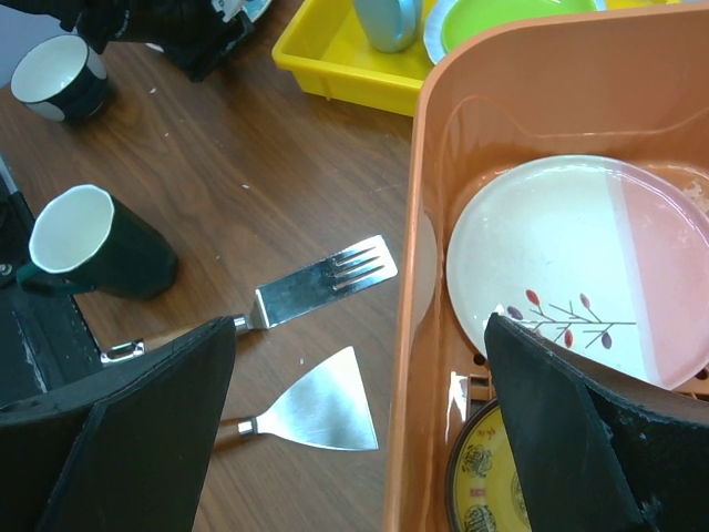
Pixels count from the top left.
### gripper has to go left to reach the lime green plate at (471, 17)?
No.

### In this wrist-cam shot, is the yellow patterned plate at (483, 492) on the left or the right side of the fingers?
right

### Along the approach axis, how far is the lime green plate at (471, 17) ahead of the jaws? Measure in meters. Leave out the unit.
0.428

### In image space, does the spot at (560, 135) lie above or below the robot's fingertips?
Above.

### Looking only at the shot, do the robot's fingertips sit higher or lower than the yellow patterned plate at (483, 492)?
Higher.

